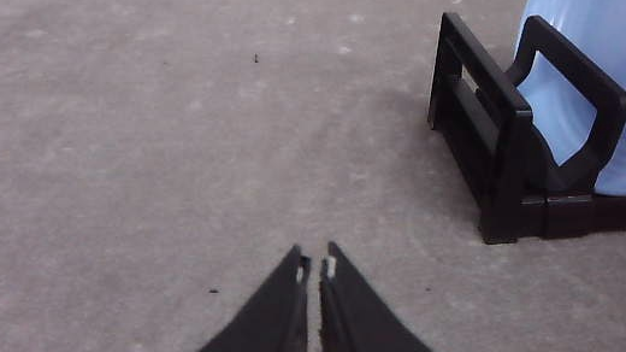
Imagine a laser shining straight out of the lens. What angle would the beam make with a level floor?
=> 38 deg
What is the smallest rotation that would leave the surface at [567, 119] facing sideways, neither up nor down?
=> 56 deg
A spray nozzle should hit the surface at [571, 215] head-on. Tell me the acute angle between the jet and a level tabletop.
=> 10 deg
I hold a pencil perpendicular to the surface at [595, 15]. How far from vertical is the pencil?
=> 65 deg
